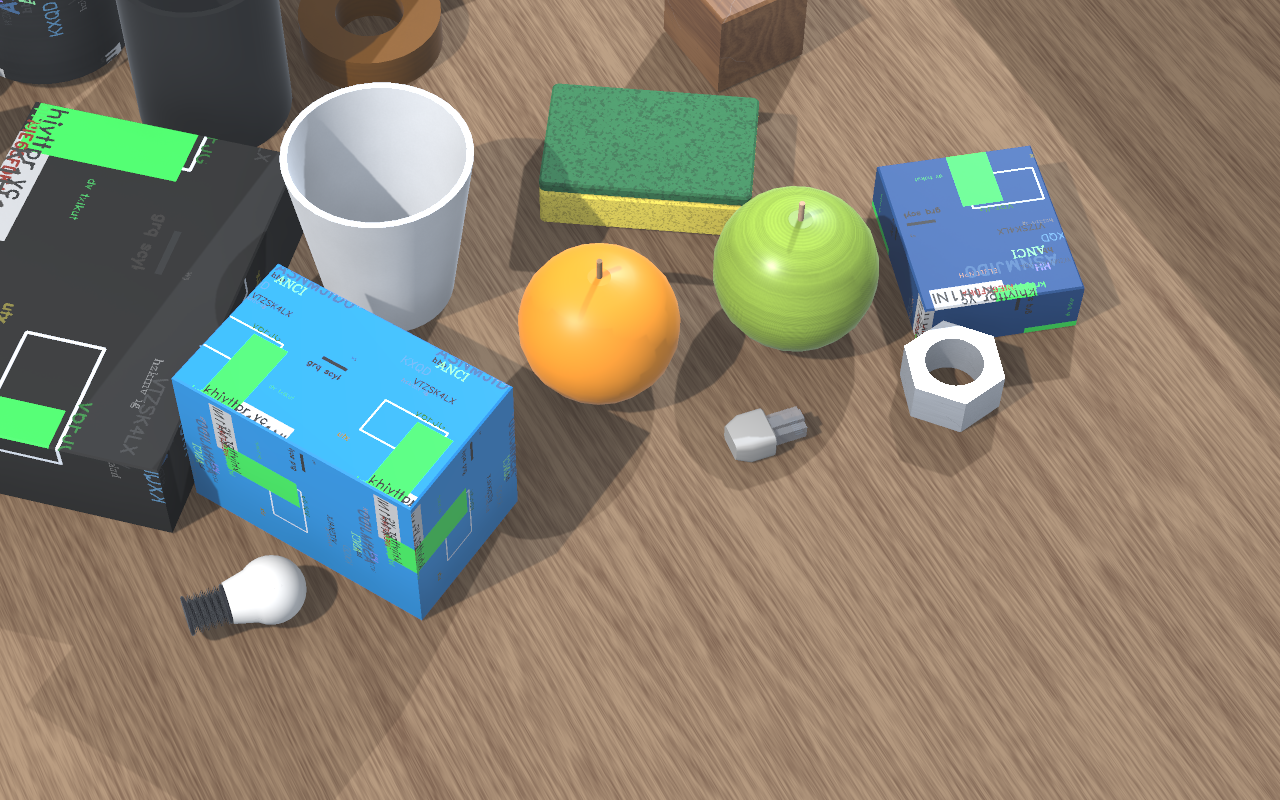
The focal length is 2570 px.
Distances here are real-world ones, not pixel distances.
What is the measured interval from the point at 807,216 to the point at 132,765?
0.351 m

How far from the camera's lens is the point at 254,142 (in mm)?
1169

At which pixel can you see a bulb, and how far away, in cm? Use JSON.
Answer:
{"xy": [250, 596], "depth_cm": 100.4}

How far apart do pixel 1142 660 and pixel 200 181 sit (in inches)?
17.42

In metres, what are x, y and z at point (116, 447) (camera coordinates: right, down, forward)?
(-0.207, 0.019, 1.018)

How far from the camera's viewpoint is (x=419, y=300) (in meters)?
1.093

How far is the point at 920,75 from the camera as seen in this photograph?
3.952 ft

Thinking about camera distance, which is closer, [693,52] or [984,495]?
[984,495]

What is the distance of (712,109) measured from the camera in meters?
1.152

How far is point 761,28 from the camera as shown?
3.863ft

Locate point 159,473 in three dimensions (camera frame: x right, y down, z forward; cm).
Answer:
(-19.0, 2.9, 101.4)

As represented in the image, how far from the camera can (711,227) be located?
1.139 meters

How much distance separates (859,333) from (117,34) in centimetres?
37.3

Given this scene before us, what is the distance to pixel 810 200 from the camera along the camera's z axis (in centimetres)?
107.5

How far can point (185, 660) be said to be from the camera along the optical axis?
101.3 cm

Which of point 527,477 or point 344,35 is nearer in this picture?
point 527,477

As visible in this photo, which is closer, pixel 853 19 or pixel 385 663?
pixel 385 663

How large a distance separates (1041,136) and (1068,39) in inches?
2.54
